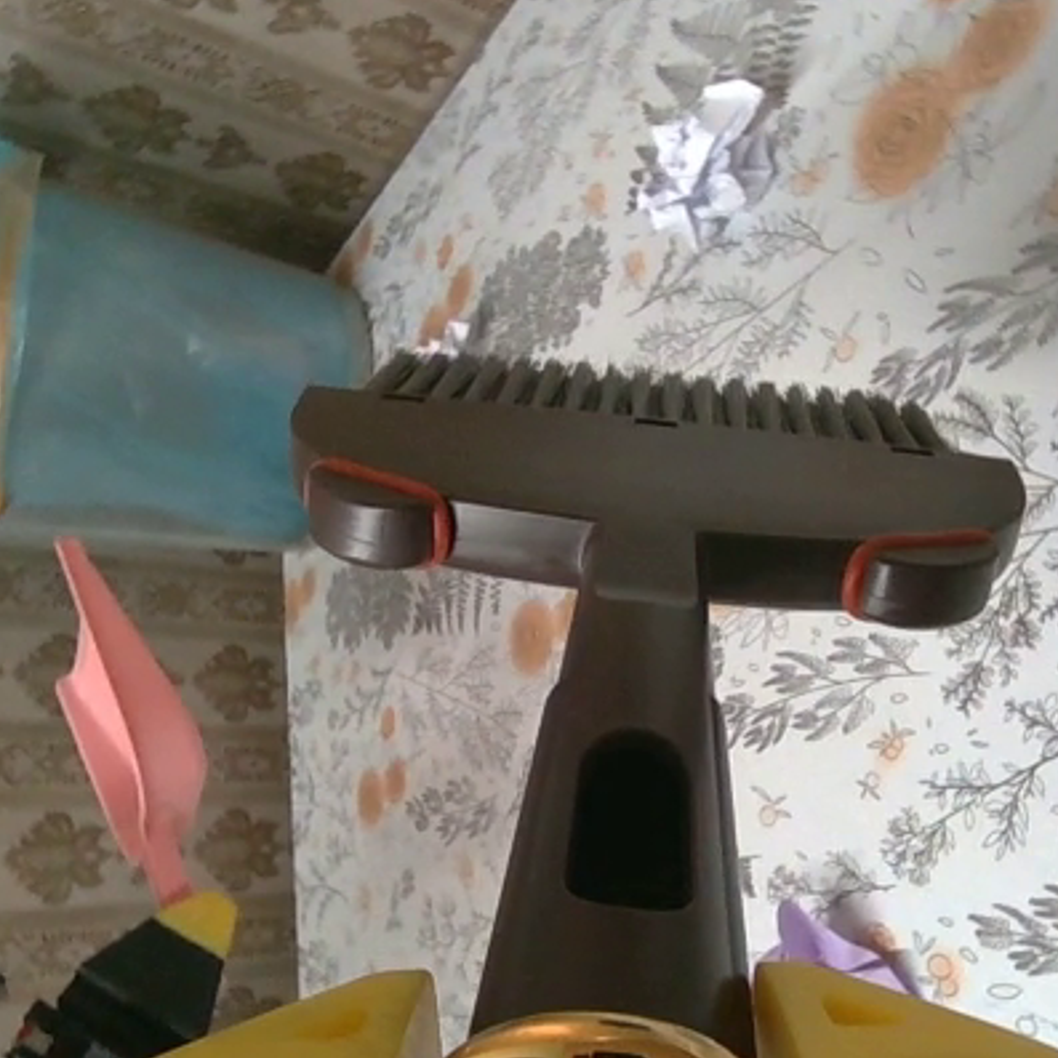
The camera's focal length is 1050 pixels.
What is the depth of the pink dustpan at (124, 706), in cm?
47.5
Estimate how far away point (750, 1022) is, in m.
0.08
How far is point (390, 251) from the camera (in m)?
0.74
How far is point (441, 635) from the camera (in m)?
0.63
